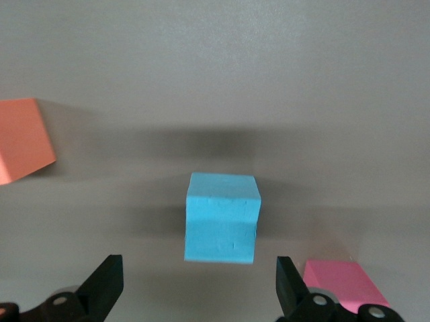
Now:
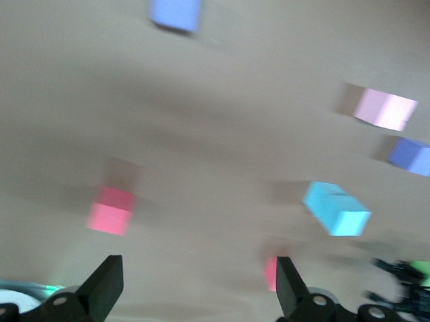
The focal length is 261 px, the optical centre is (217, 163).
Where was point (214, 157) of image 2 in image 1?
out of view
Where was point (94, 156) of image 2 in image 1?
[293, 216]
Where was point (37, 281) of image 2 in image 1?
out of view
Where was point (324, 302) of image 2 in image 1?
on the gripper
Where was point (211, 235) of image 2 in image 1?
out of view
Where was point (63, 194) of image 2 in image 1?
[250, 291]
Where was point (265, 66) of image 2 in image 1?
out of view
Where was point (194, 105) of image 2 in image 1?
out of view
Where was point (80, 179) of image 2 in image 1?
[274, 260]
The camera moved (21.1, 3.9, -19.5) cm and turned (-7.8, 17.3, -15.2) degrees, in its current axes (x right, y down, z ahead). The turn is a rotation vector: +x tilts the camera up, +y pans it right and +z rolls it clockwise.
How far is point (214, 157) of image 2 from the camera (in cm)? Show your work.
Match in image 1: out of view, so can't triangulate
Depth ≈ 52.4 cm
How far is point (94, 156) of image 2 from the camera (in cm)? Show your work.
Match in image 1: (293, 216)
Lens distortion: small
Without the rotation = (293, 216) rotated by (7.8, -17.3, 15.2) degrees = (201, 186)
Disparity in x = 201 − 94 = 107 px
Pixels from centre = 201 − 217 = -16 px
Depth = (focal length × move right − pixels from centre × move ahead) ÷ disparity = (261 × 21.1 − (-16) × (-19.5)) ÷ 107 = (5507.1 − 312) ÷ 107 = 5195.1 ÷ 107 = 48.6 cm
